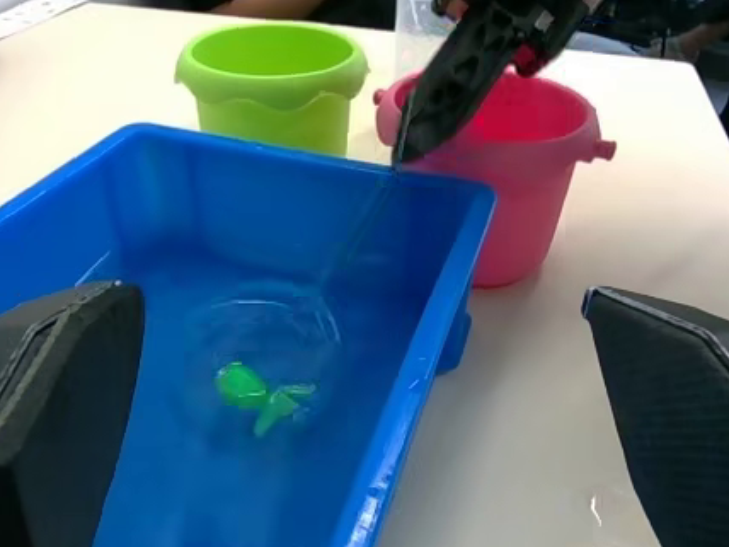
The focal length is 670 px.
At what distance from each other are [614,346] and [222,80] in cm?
30.1

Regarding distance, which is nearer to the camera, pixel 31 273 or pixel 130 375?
pixel 130 375

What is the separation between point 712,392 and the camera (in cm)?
7.0

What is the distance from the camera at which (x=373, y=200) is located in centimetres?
28.9

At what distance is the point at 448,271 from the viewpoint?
0.733 ft

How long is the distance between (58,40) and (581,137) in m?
0.61

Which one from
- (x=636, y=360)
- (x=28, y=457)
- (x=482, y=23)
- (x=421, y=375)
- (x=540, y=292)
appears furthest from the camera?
(x=540, y=292)

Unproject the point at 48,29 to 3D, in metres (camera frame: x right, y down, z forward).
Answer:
(-0.342, -0.264, 0.710)

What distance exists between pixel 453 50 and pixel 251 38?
0.715 feet

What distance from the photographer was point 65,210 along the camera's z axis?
28.7 cm

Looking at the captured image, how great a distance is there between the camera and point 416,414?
0.584ft

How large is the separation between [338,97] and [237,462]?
211mm

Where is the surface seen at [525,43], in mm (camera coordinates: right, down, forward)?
(61, -88, 257)

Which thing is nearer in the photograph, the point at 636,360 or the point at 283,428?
the point at 636,360

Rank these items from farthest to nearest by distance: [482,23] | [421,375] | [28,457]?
[482,23] → [421,375] → [28,457]

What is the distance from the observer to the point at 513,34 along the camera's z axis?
25.0 centimetres

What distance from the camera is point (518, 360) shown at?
302mm

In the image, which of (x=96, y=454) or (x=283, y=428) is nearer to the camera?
(x=96, y=454)

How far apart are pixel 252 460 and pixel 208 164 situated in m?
0.15

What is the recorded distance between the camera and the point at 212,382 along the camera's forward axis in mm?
268

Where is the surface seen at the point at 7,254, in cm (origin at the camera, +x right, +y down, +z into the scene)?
(-14.2, -0.8, 26.1)

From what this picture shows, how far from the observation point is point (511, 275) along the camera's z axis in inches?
13.50

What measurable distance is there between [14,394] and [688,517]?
7.1cm
